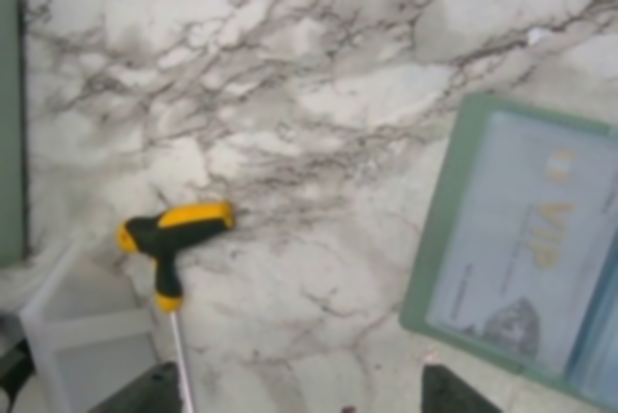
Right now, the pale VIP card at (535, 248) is 0.142 m from the gripper tips.
